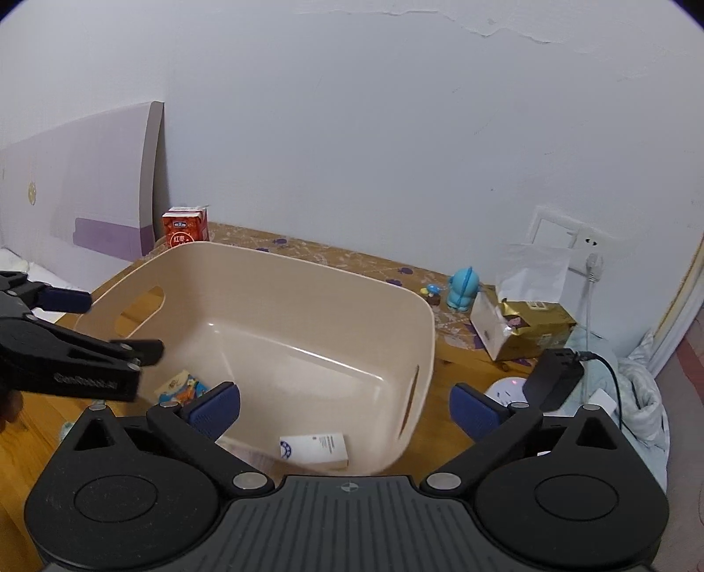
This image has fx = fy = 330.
I want to know how far the spot at (426,377) is from the camera. Round it. Reply in plain English.
Answer:
Looking through the camera, the spot at (426,377) is about 22cm away.
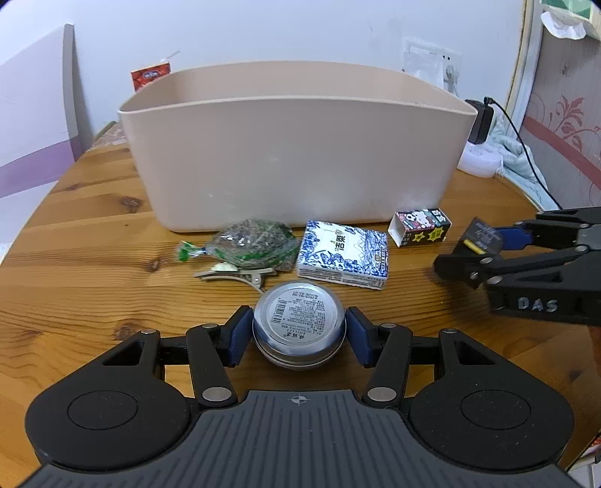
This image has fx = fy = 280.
I want to know how far the spot at (325,377) is from the camera. Round it. Reply in plain English.
Answer:
Looking through the camera, the spot at (325,377) is about 15cm away.
